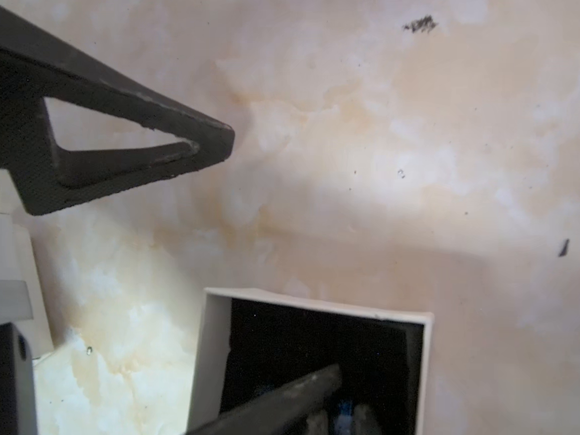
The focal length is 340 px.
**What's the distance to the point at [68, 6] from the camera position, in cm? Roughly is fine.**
24 centimetres.

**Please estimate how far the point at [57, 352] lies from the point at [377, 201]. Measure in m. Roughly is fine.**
0.18 metres.

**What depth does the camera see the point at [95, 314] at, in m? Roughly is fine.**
0.18 metres.

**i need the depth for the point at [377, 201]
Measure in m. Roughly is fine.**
0.13 metres.

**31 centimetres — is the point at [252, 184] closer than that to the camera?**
Yep.

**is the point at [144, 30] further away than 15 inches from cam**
Nope.

